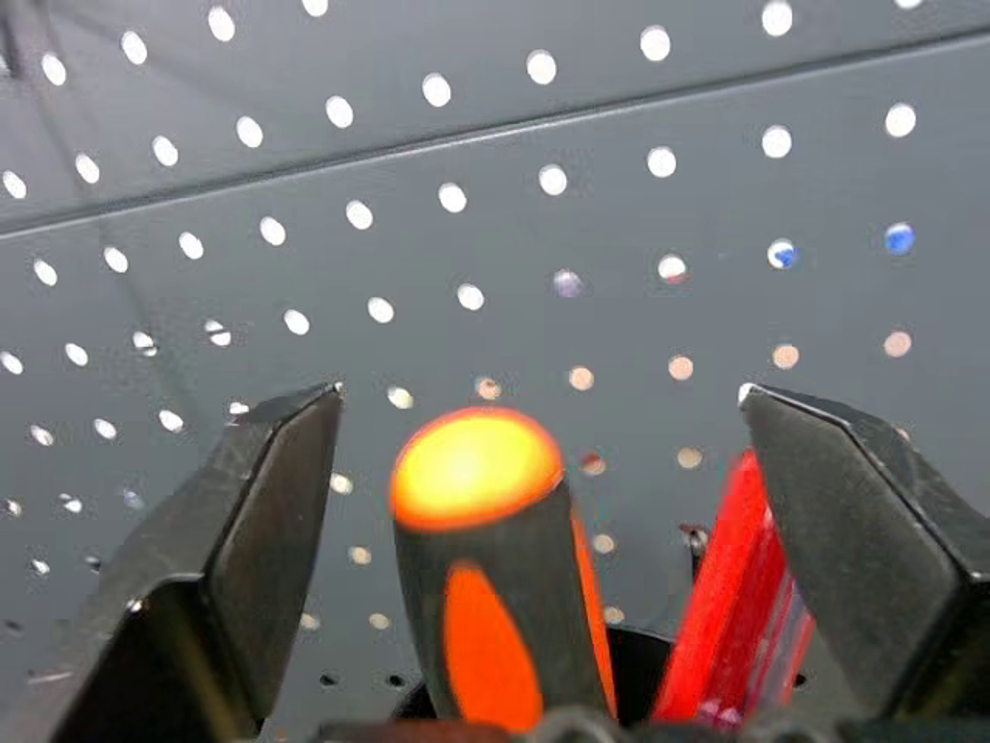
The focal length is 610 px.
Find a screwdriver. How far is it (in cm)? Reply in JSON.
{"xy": [497, 573], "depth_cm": 9.9}
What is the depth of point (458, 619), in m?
0.10
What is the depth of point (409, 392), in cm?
18.3
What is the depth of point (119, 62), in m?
0.17
